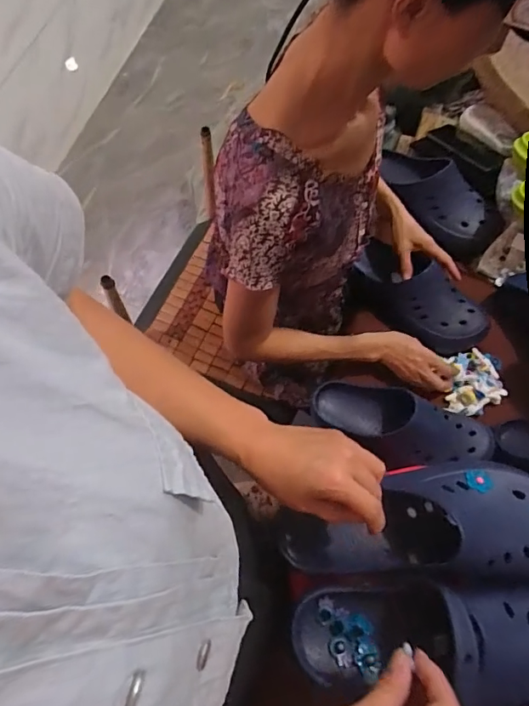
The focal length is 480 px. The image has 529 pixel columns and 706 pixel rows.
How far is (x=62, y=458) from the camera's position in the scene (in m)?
0.19

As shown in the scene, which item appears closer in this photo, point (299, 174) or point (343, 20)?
point (343, 20)

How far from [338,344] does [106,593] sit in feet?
2.09

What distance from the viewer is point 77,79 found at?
2.15m

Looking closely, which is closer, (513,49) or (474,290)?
(474,290)

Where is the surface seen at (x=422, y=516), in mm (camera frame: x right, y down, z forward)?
(170, 176, 518)

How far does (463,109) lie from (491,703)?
1.05m

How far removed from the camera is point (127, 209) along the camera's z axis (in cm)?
182.4

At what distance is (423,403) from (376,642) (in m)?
0.38

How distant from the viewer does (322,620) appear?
1.550 ft

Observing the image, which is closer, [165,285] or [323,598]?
[323,598]

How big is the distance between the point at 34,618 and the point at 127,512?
0.05 metres

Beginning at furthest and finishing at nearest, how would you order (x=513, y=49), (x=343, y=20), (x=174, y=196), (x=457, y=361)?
(x=174, y=196) → (x=513, y=49) → (x=457, y=361) → (x=343, y=20)

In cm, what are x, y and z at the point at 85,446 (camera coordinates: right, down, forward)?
(-7.3, 3.9, 19.7)

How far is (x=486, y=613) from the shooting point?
17.09 inches

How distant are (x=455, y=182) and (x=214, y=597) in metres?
0.86

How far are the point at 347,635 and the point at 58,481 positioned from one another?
0.40 metres

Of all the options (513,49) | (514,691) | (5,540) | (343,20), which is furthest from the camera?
(513,49)

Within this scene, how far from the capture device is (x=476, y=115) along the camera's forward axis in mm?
1005

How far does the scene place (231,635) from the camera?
11.76 inches

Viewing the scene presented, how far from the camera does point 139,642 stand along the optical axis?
199 mm

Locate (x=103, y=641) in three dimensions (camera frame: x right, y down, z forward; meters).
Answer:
(-0.062, 0.111, 0.185)

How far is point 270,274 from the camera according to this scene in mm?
599
